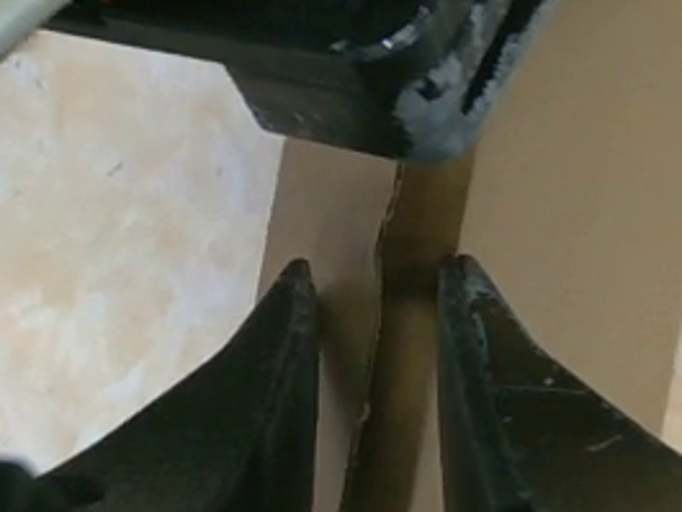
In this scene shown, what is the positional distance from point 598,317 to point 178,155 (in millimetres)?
168

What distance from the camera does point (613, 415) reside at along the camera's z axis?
0.094 meters

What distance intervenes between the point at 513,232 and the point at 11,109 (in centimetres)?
25.3

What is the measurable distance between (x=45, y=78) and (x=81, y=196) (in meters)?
0.043

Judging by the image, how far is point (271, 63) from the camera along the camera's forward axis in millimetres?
97

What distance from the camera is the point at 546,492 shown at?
7.6 centimetres

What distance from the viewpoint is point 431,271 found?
147mm

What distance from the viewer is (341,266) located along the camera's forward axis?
148 millimetres

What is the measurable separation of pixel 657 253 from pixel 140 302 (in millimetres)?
170

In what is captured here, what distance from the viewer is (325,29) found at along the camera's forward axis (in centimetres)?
9.2

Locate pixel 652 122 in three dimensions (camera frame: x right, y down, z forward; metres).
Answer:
(0.062, -0.027, 0.218)

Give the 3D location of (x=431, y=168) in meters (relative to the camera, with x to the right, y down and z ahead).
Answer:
(0.012, -0.012, 0.145)

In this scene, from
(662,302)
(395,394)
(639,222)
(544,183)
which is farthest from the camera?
(662,302)

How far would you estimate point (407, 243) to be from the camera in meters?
0.145

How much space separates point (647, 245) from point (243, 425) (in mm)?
157

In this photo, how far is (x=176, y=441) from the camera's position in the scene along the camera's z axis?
0.287ft

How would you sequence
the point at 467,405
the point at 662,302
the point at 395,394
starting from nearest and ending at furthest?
the point at 467,405 → the point at 395,394 → the point at 662,302

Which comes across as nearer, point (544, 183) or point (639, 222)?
point (544, 183)

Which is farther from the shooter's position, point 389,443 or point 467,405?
point 389,443

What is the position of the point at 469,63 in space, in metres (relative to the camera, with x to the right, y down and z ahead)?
(0.012, -0.017, 0.098)

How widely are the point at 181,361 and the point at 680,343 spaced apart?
148mm

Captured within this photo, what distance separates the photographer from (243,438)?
0.291 ft
